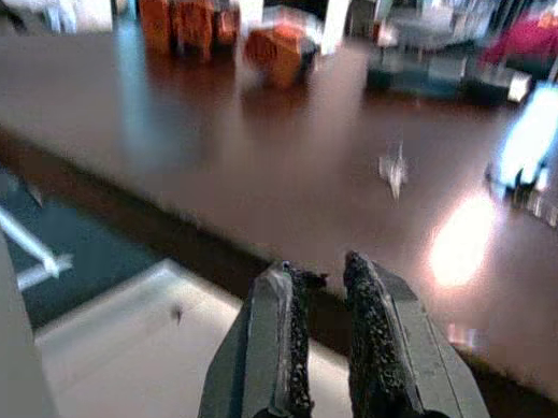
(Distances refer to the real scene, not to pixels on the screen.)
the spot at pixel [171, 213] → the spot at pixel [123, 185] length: 0.046 m
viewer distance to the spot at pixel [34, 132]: 0.355 m
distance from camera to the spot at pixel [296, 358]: 0.075 m
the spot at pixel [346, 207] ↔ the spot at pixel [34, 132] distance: 0.257 m
